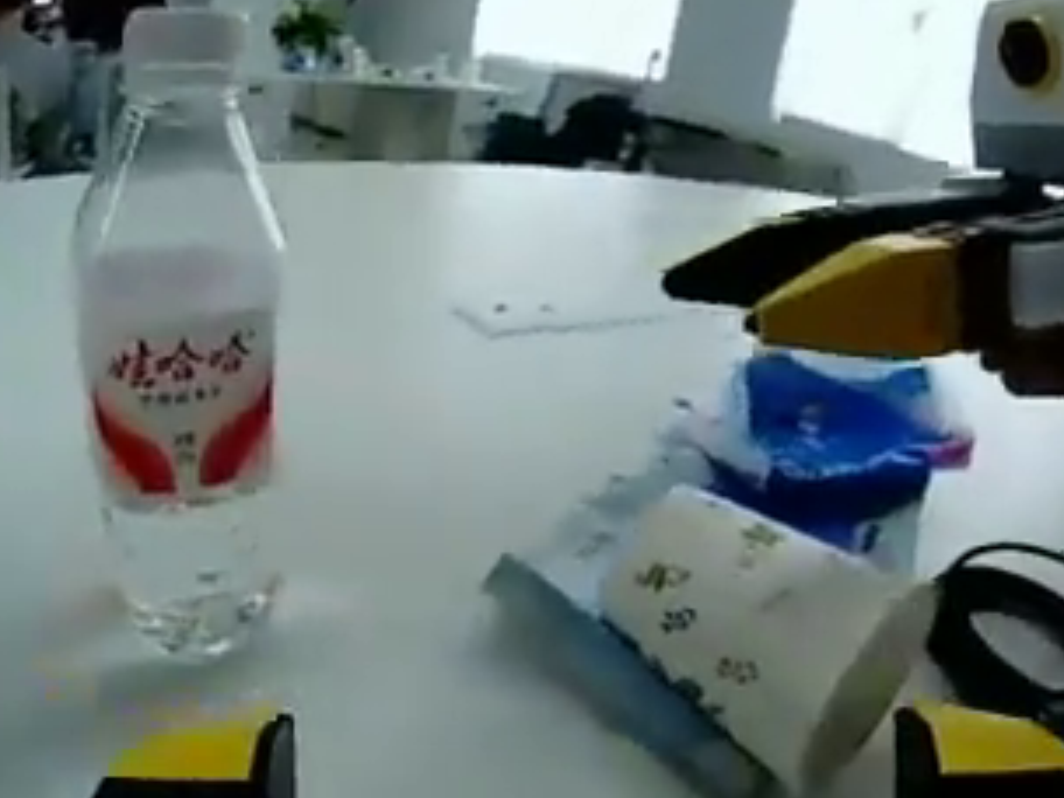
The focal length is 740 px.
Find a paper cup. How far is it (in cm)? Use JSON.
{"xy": [792, 638], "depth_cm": 16.2}
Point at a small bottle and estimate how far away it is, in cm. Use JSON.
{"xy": [176, 243], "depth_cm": 14.3}
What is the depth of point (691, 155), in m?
2.757
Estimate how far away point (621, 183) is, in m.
1.127
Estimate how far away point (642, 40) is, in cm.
339.0
